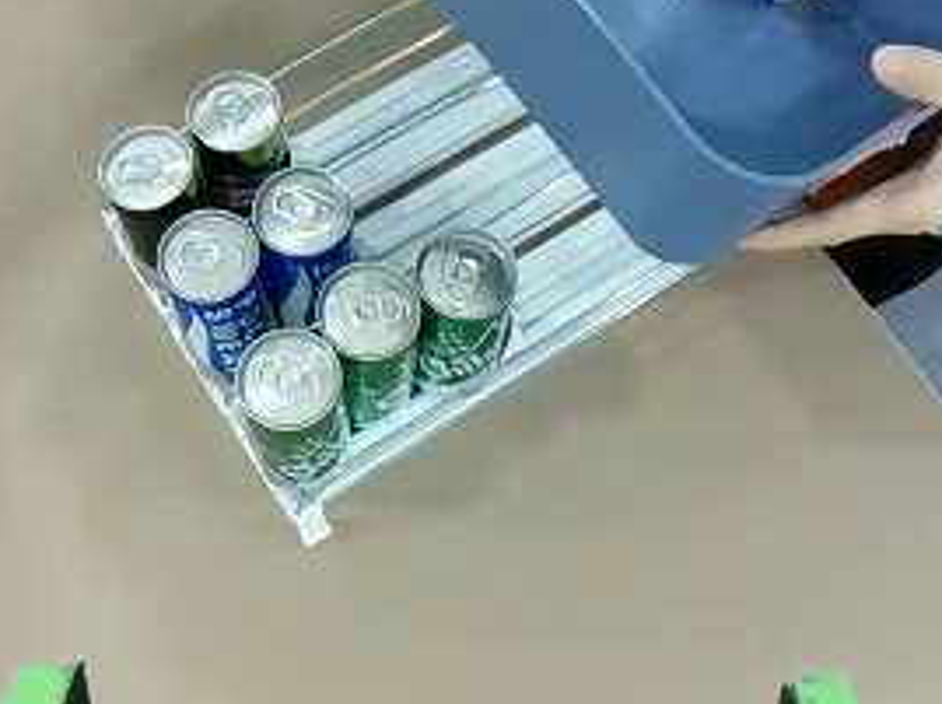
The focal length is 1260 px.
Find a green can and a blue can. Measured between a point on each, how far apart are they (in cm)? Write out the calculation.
Green can: at (288, 373), depth ≈ 60.8 cm
Blue can: at (211, 257), depth ≈ 62.8 cm
Offset in the image plane ≈ 7.1 cm
Depth offset = 62.8 - 60.8 = 2.0 cm
Straight-line distance = √(offset in the image plane² + depth offset²) = √(7.1² + 2.0²) = 7.4 cm
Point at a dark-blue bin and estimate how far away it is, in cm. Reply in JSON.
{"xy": [663, 12], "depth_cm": 58.5}
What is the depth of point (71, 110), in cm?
81.9
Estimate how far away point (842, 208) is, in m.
0.566
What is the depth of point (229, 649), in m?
0.700
